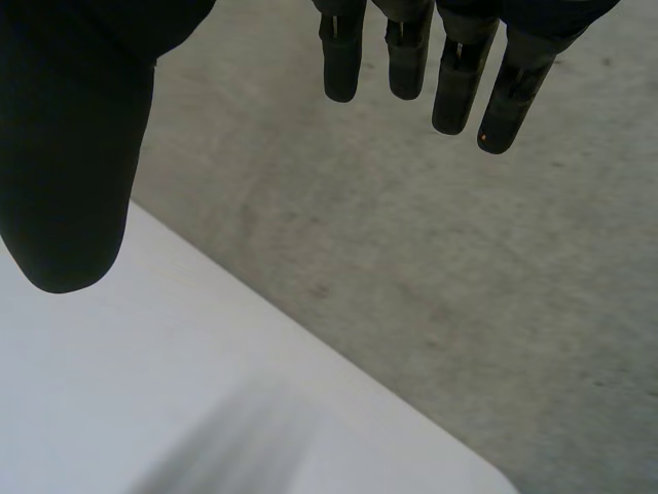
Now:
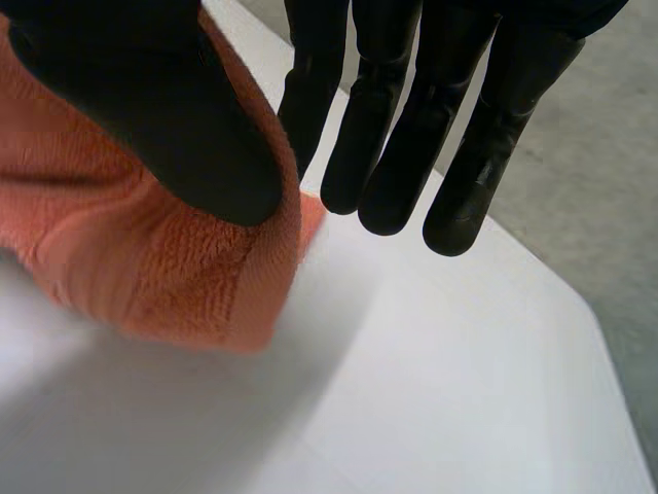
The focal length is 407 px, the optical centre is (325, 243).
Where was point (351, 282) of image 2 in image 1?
out of view
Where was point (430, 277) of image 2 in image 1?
out of view
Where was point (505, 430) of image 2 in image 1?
out of view
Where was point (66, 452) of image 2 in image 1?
out of view
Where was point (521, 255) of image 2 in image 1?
[444, 448]
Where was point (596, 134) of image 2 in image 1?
[485, 328]
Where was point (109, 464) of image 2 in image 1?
out of view
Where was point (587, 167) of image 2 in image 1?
[484, 356]
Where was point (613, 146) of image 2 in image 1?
[500, 338]
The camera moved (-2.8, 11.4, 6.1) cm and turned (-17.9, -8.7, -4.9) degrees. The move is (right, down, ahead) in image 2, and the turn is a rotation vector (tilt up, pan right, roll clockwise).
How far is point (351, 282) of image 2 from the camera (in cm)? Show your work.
Same point in image 1: out of view, so can't triangulate
Estimated depth ≈ 29.0 cm
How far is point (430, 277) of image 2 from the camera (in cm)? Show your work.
Same point in image 1: out of view, so can't triangulate
Estimated depth ≈ 36.2 cm
